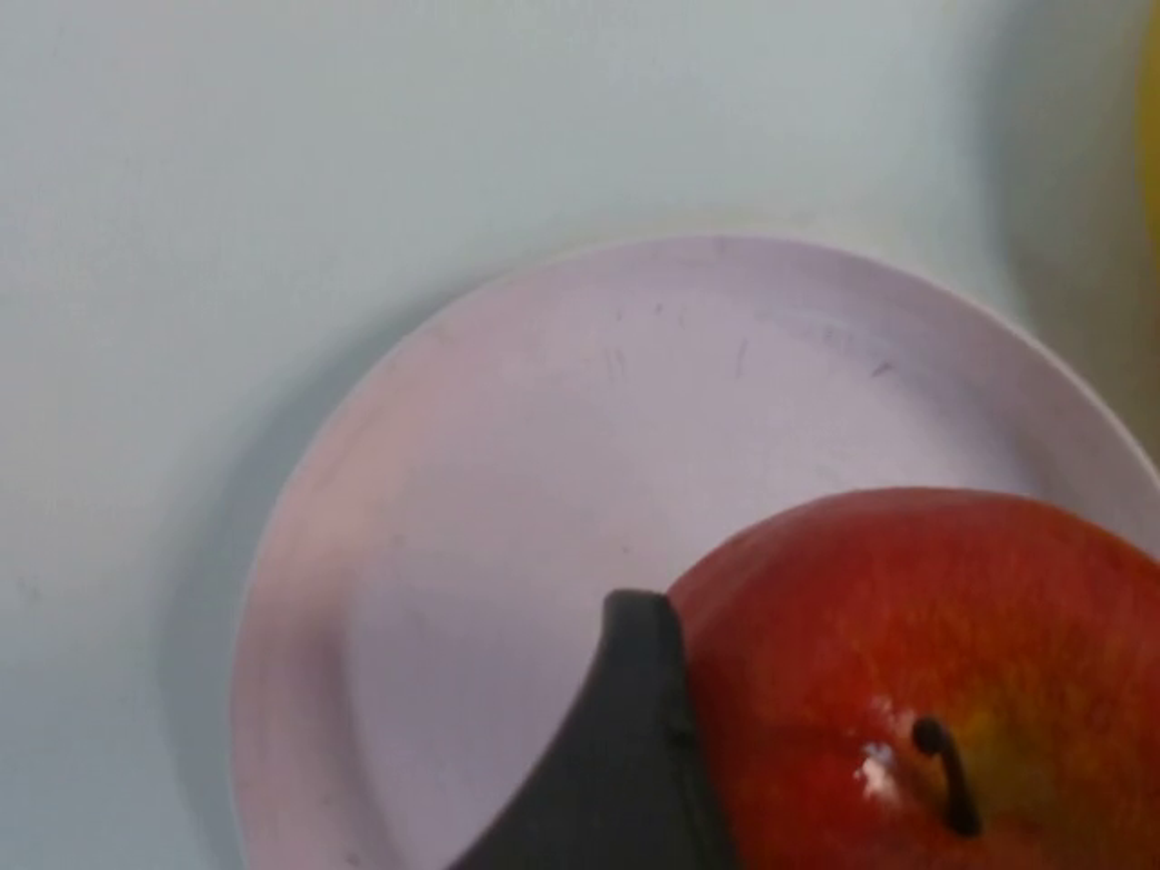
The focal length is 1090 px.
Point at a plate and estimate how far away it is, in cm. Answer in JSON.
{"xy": [613, 406], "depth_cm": 23.6}
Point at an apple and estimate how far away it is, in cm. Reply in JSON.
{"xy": [925, 666], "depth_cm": 9.9}
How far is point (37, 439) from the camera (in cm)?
25.6
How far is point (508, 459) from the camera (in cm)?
23.7
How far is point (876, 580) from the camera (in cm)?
10.2
